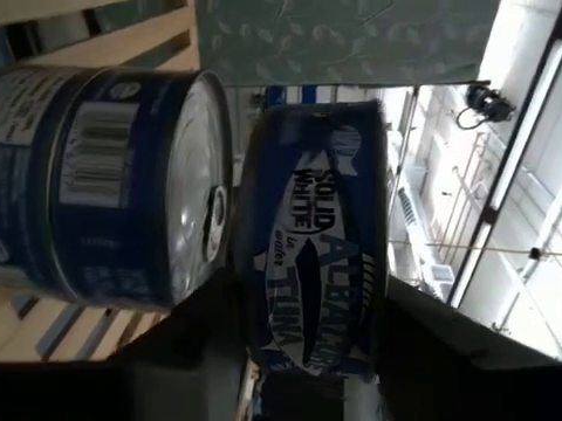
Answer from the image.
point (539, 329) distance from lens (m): 3.3
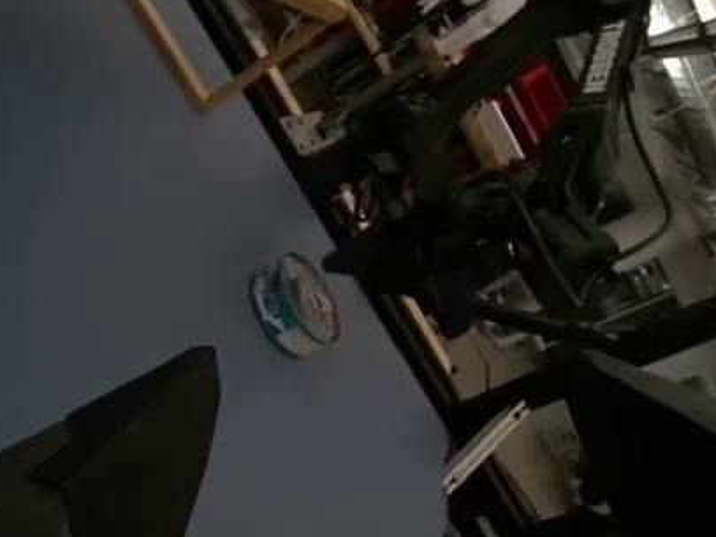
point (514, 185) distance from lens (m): 0.5
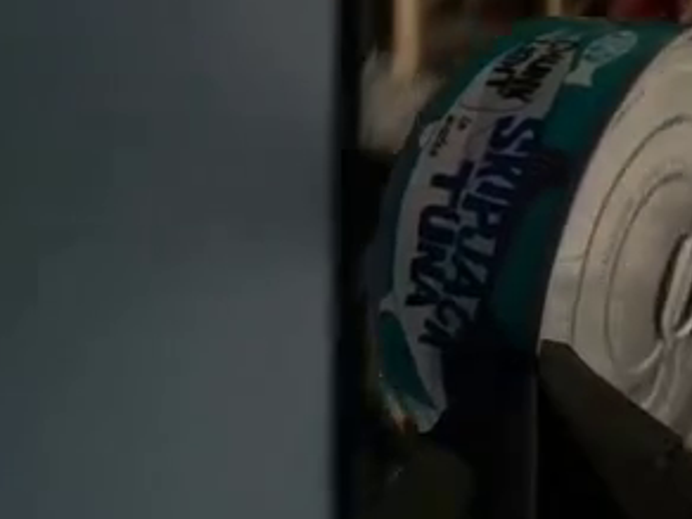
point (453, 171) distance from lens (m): 0.1
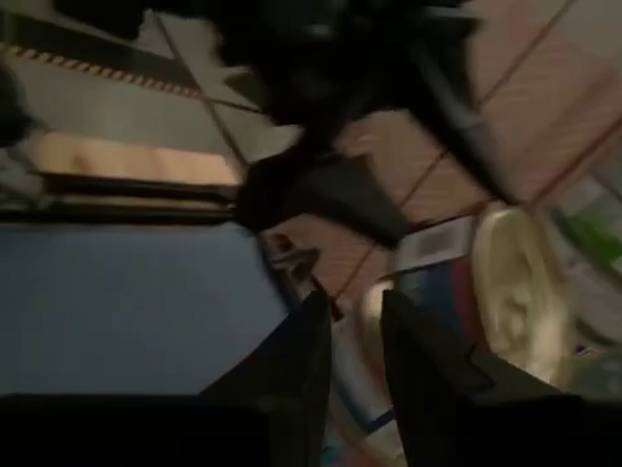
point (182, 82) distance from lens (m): 2.9
